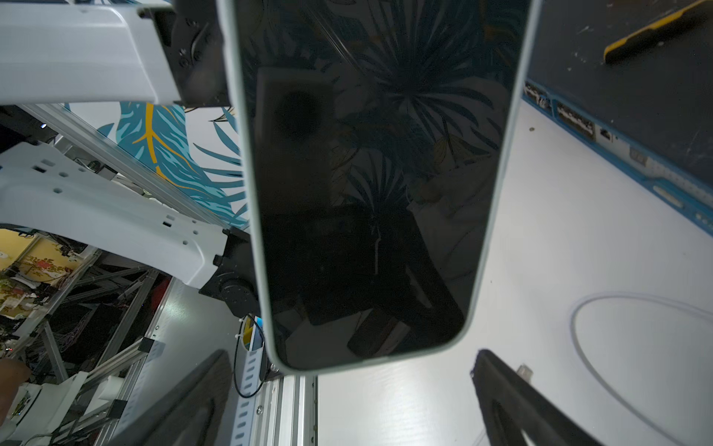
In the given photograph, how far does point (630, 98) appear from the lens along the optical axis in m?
0.23

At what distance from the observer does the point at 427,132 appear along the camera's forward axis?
0.07 meters

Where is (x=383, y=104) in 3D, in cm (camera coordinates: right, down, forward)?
(0.8, -2.7, 6.3)

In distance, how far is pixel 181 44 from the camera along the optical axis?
6.56 inches

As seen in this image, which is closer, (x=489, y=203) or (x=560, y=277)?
(x=489, y=203)

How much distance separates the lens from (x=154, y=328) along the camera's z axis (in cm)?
69.3

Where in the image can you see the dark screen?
(371,174)

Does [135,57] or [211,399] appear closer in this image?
[211,399]

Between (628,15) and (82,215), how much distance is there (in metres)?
0.61

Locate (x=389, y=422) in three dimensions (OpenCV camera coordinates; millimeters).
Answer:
(38, 184, 244)

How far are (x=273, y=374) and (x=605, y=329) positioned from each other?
36.6 centimetres

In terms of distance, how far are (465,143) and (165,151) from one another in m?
0.68

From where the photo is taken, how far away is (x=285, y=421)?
0.31m

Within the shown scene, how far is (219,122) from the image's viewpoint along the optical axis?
1.737 ft

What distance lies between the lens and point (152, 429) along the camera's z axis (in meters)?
0.06

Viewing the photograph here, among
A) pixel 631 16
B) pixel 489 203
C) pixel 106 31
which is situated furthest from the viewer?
pixel 631 16

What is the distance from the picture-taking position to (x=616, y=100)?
0.24 metres

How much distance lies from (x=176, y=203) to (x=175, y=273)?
415 mm
